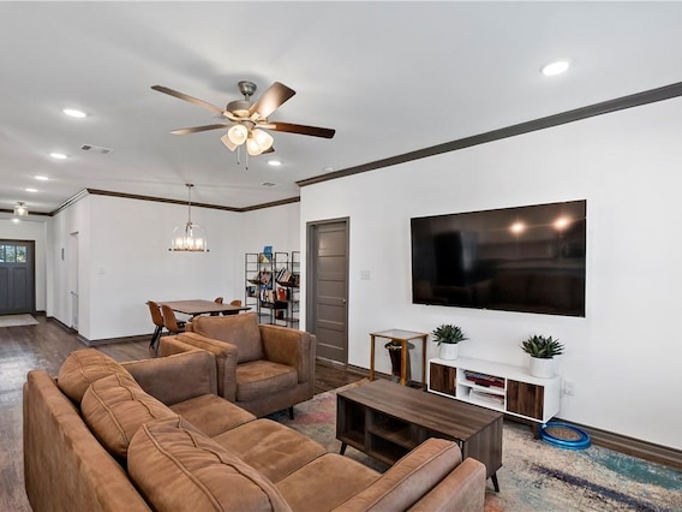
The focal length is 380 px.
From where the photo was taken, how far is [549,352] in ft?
10.2

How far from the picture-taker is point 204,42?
2.28 m

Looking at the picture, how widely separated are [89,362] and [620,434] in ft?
12.1

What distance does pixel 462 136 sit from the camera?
12.4ft

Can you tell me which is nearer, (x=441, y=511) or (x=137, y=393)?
(x=441, y=511)

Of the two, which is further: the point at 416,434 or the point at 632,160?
the point at 632,160

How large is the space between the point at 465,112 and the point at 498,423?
242 cm

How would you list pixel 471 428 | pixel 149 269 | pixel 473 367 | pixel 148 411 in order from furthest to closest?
pixel 149 269 → pixel 473 367 → pixel 471 428 → pixel 148 411

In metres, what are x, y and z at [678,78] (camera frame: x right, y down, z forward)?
(2.34, -1.22, 2.56)

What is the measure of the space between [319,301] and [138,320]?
3718mm

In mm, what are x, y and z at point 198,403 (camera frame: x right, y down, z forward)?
(-940, 977, 2587)

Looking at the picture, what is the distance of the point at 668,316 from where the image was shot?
2702mm

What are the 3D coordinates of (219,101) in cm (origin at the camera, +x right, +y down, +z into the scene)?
(-96, -122, 309)

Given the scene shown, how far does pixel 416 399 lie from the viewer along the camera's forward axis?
2.64 metres

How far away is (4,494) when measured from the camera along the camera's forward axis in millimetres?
2393

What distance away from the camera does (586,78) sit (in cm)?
261

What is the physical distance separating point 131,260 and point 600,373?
7.15 meters

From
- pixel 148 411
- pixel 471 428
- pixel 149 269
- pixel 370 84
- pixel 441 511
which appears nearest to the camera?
pixel 441 511

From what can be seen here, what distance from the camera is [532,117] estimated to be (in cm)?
329

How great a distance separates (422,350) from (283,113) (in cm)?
284

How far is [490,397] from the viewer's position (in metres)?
3.40

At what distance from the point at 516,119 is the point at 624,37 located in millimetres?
1204

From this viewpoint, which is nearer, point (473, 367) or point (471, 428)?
point (471, 428)
